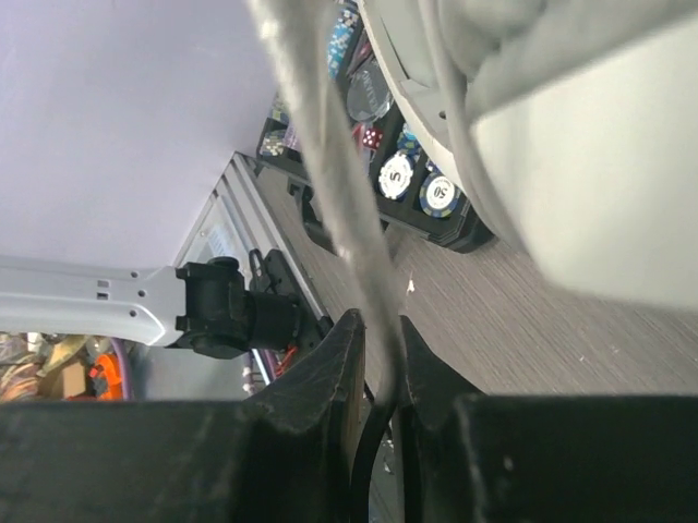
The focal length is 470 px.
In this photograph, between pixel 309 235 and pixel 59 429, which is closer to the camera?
pixel 59 429

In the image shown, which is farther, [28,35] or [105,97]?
[105,97]

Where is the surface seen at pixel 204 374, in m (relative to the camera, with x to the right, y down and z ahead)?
(-0.206, 0.163, 0.692)

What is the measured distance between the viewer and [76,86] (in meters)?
0.59

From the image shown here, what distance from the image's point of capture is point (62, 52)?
560mm

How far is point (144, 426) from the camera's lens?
34mm

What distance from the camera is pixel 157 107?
2.120 ft

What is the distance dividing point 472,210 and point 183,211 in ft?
1.82

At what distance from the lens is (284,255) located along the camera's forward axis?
0.60m

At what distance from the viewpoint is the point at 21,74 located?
55.9 cm

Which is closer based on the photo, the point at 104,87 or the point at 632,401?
the point at 632,401

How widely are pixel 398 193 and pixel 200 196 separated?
18.11 inches

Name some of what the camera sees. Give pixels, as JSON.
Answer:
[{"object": "thin white cable", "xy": [331, 142]}]

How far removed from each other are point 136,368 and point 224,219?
1.167 ft

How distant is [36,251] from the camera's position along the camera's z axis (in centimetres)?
71.2

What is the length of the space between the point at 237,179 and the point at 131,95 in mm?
172

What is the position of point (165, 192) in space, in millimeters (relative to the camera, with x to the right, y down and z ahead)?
(-276, -105, 736)

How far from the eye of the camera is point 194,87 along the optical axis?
0.65m
